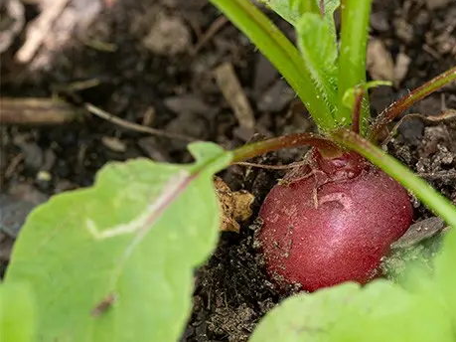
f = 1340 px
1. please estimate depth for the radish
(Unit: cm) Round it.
27 cm
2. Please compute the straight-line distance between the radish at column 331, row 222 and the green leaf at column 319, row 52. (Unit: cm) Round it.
4 cm
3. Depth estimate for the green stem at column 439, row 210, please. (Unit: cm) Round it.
24 cm
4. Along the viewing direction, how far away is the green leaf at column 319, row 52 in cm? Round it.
25 cm
